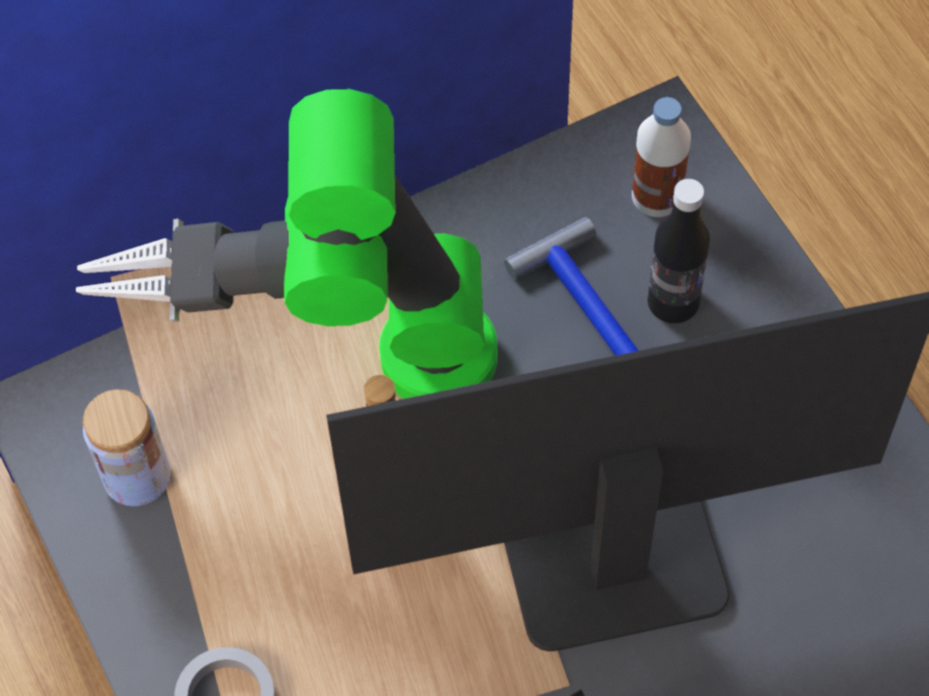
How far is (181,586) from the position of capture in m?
2.22

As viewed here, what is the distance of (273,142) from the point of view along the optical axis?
106.89 inches

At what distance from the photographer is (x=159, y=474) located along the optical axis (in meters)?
2.23

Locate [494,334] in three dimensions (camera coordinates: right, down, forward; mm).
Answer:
(33, -15, 2317)

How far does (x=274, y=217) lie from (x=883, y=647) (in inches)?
43.46

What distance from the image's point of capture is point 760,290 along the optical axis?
238.0 centimetres

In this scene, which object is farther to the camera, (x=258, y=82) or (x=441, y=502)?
(x=258, y=82)

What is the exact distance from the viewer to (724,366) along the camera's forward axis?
6.099 feet

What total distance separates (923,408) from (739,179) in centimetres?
82.6

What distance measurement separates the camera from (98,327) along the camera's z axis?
286.7 cm

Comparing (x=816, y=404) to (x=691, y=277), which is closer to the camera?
(x=816, y=404)

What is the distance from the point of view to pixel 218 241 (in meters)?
2.08

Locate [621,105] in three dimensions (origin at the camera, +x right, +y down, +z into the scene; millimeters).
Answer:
(191, -294, 2508)

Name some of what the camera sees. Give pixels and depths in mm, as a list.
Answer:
- jar (126, 448): 2140 mm

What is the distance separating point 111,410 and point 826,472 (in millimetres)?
743

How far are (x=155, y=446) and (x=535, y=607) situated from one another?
43.7 cm

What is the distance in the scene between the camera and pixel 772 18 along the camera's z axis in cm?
349.1

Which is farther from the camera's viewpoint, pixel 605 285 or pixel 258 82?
pixel 258 82
